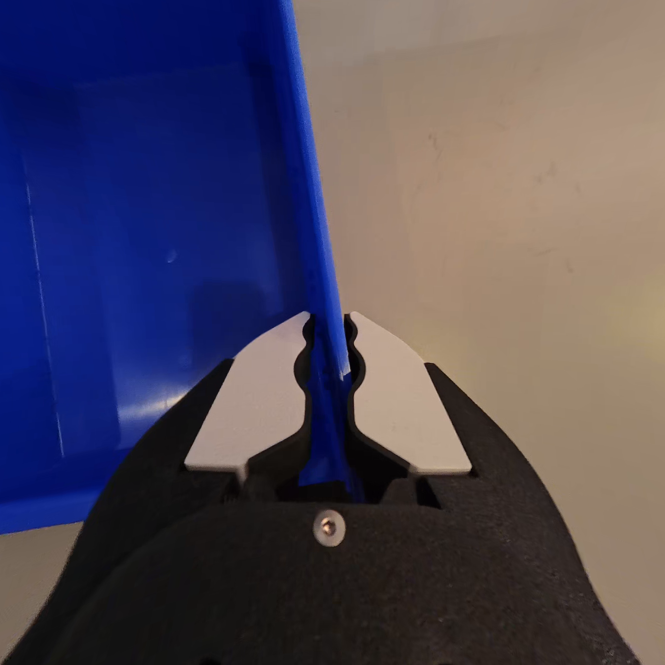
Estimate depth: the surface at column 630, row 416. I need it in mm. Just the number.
199
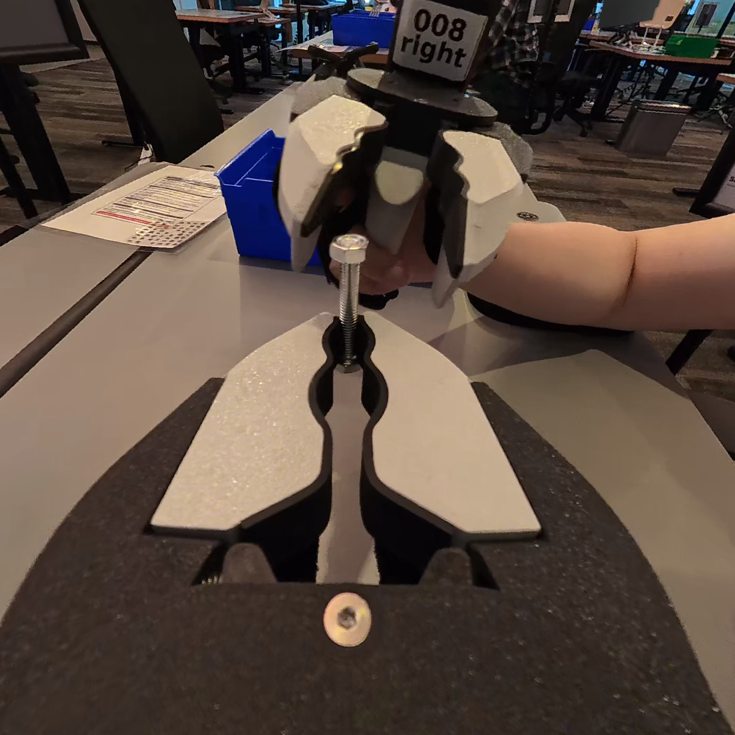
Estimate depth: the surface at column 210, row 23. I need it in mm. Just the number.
3414
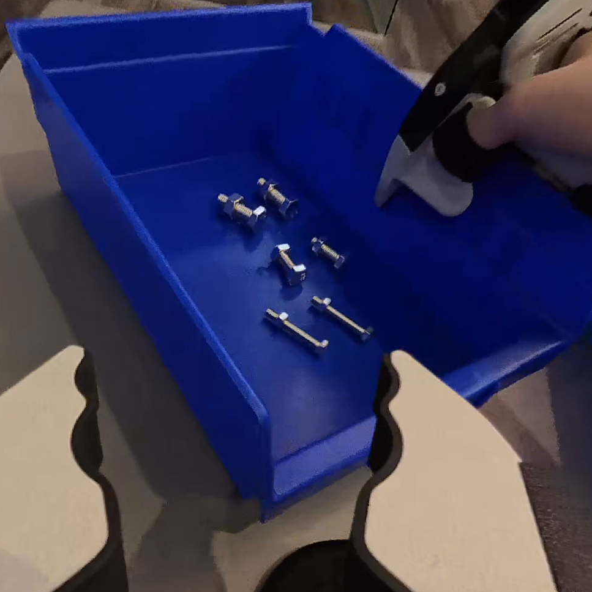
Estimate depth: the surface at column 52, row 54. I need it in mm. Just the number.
312
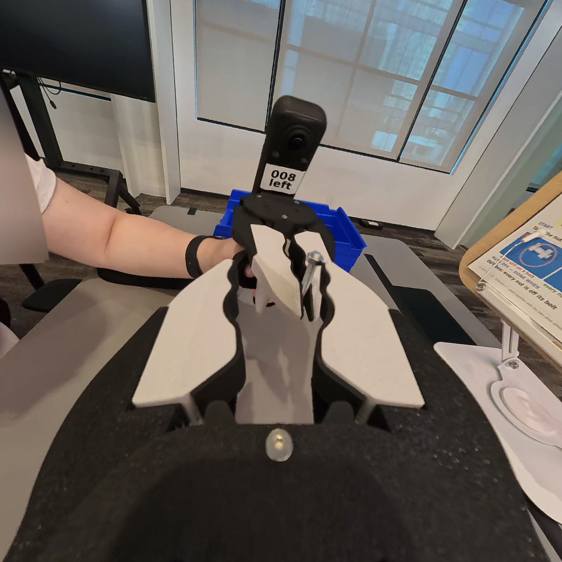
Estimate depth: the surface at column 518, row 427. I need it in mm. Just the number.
306
